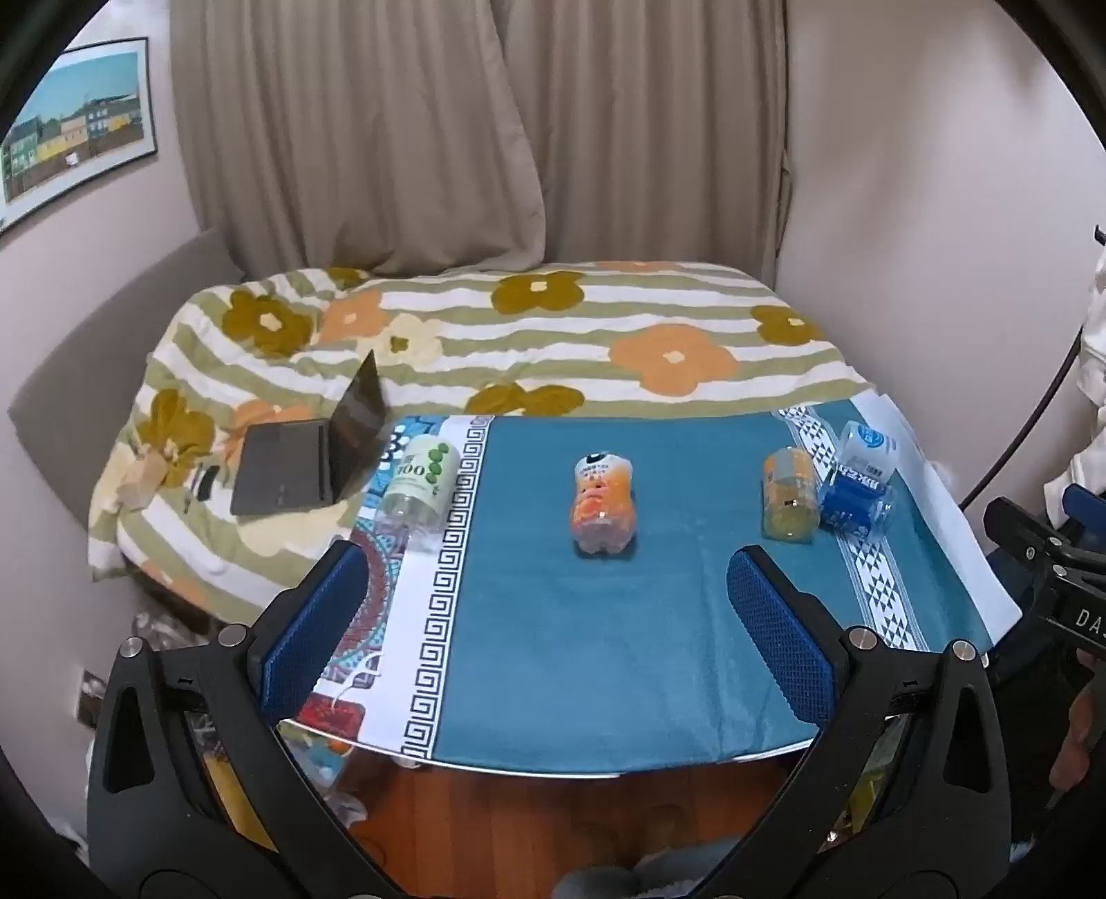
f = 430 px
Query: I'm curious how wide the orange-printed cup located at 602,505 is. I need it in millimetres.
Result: About 55 mm
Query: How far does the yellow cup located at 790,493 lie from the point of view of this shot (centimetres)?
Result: About 35.7 cm
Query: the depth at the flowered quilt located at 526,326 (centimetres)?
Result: About 106.4 cm
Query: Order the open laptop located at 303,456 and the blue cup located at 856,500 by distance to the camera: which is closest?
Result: The blue cup
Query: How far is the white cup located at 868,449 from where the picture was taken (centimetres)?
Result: About 39.3 cm
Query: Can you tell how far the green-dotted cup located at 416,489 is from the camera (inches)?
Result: About 15.2 in
